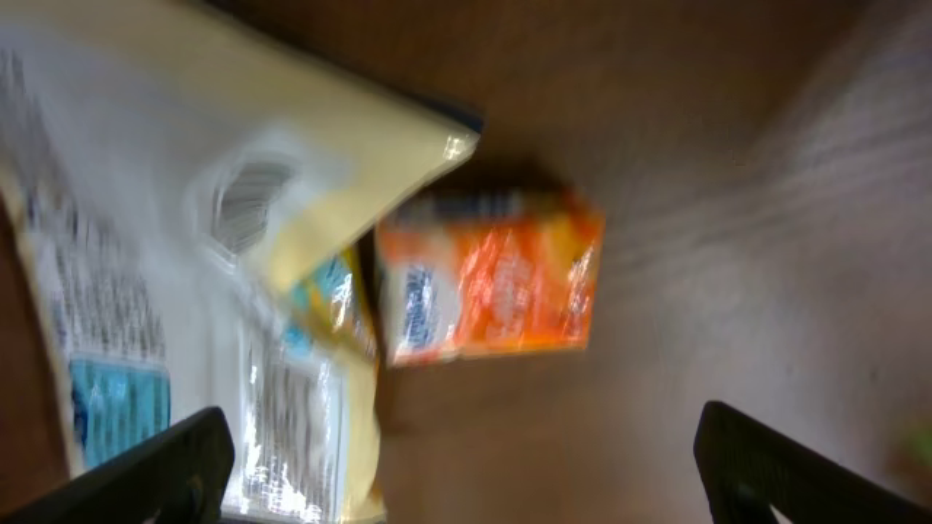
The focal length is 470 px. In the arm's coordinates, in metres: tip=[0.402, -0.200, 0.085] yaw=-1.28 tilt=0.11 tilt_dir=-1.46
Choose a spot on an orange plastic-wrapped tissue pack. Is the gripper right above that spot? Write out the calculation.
Orange plastic-wrapped tissue pack: at (490, 255)
Where the gripper would land: (442, 279)
Gap right in the image ≈ 0.016 m
Gap up in the image ≈ 0.007 m
Image right, in the arm's axes = (cos(yaw), sin(yaw)) = (cos(-1.28), sin(-1.28)) = (0.287, -0.958)
Image up, in the arm's axes = (-sin(yaw), cos(yaw)) = (0.958, 0.287)
Move = gap right × image right + gap up × image up = 0.016 × (0.287, -0.958) + 0.007 × (0.958, 0.287) = (0.011, -0.013) m
New position = tip + move = (0.402, -0.200) + (0.011, -0.013) = (0.413, -0.213) m
Distance to move = √(0.011² + (-0.013)²) = 0.017 m
Lined up (within 0.02 m)? 0.017 < 0.02, so yes
